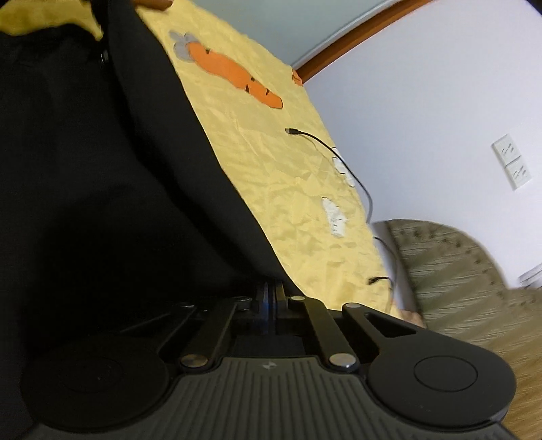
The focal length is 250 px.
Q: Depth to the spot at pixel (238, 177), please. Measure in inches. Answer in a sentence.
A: From the viewpoint of this photo, the spot at pixel (238, 177) is 10.6 inches away.
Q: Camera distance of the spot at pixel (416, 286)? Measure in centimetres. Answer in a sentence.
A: Seen from the camera, the spot at pixel (416, 286) lies at a depth of 74.1 centimetres.
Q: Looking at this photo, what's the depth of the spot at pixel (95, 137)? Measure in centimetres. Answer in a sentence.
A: The range from the camera to the spot at pixel (95, 137) is 13.2 centimetres.
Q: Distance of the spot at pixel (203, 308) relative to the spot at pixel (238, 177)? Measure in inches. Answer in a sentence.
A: Taking depth into account, the spot at pixel (238, 177) and the spot at pixel (203, 308) are 7.9 inches apart.
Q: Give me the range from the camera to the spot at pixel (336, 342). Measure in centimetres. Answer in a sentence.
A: From the lens, the spot at pixel (336, 342) is about 6.2 centimetres away.
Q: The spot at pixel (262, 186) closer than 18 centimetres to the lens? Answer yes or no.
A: No
